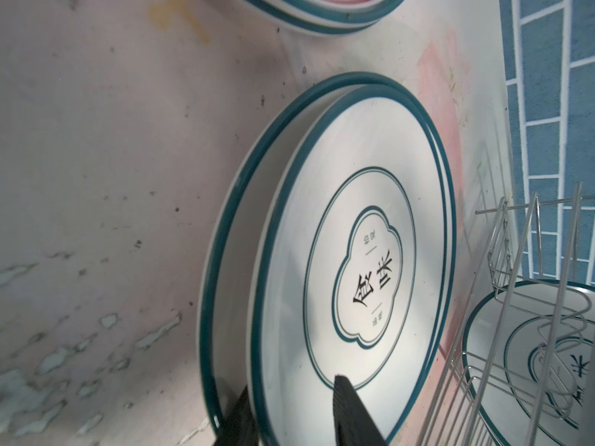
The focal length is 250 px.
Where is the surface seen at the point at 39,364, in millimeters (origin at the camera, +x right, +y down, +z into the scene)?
(-74, 38, 68)

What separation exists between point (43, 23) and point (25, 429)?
104 millimetres

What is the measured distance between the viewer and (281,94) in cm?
11.5

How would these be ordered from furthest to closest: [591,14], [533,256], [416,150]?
[533,256], [591,14], [416,150]

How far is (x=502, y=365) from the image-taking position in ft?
0.790

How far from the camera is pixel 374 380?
158 millimetres

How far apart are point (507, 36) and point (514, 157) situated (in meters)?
0.165

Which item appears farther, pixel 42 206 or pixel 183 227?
pixel 183 227

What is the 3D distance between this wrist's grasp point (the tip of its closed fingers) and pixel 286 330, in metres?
0.021

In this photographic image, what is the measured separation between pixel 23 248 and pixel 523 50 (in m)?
0.473

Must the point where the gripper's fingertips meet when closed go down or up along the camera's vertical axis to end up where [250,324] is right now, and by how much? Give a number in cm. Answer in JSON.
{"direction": "up", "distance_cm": 2.8}

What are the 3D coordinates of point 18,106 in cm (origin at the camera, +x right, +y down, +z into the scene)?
(-7.1, -2.8, 6.6)

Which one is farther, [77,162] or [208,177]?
[208,177]

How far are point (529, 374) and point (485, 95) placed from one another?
0.885 feet

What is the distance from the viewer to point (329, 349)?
126 millimetres

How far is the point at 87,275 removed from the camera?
0.245 ft

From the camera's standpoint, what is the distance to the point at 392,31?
6.50 inches

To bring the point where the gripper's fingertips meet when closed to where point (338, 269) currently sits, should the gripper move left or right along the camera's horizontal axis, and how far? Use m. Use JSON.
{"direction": "right", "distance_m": 0.022}

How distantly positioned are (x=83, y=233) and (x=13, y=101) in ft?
0.111

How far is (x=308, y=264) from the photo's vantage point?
0.367ft

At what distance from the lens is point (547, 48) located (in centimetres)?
30.7

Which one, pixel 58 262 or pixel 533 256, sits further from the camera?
pixel 533 256

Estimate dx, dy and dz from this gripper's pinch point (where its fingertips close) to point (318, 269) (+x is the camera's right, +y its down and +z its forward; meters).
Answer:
(0.011, -0.037, 0.027)

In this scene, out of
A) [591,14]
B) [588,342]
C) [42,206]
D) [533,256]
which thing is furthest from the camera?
[533,256]

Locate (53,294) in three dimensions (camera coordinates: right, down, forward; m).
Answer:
(-0.070, 0.019, 0.070)

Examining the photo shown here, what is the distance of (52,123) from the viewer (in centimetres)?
7.0

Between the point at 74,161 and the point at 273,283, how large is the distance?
0.222 feet
